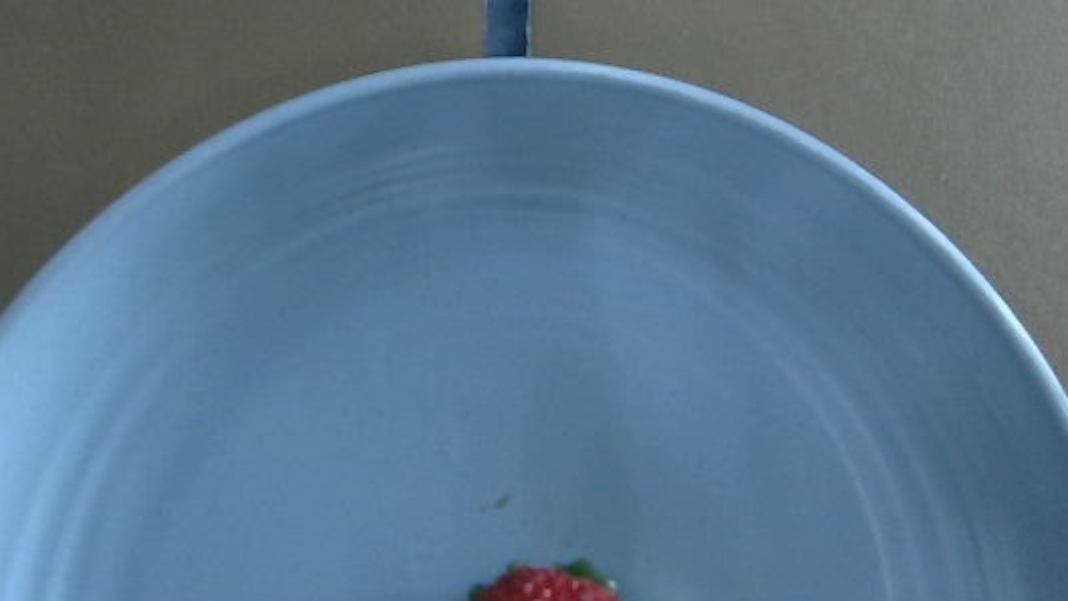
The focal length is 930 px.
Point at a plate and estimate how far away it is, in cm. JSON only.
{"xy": [446, 323], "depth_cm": 17.3}
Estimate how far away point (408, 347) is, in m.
0.172
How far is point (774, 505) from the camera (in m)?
0.171
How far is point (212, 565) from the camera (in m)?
0.163
